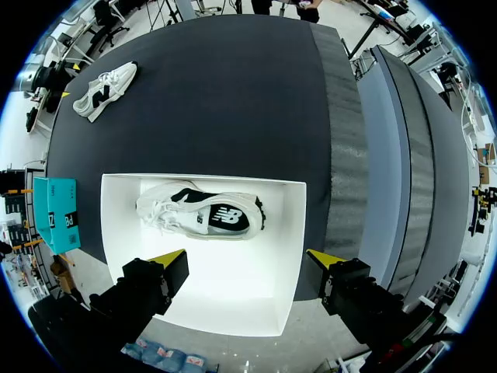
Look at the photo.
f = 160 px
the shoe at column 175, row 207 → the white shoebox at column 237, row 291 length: 26.6 cm
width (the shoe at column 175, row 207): 8.9 cm
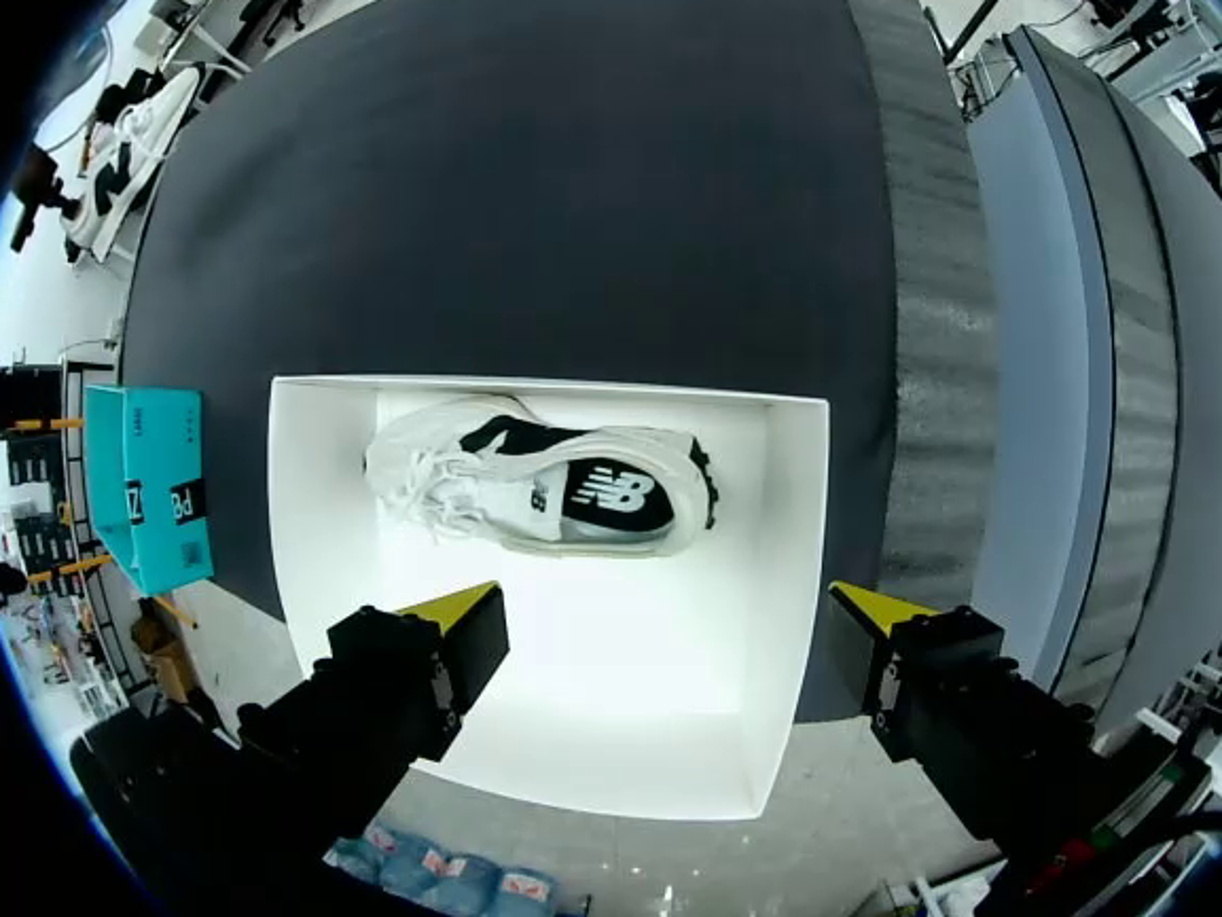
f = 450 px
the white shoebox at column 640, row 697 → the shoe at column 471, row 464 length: 26.8 cm
